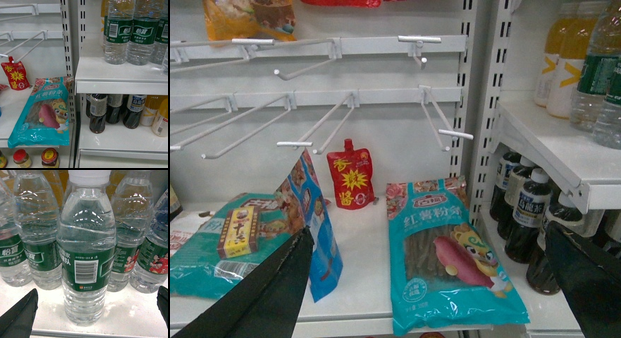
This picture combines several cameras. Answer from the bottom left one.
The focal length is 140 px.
My fingers vs the label at pixel <160, 261>: how far apart, left to right?
=> Right by 4.3 inches.
Give the lateral move that would center the gripper on the white-on-green Chinese logo at pixel <7, 252>.
=> Left by 5.2 inches.
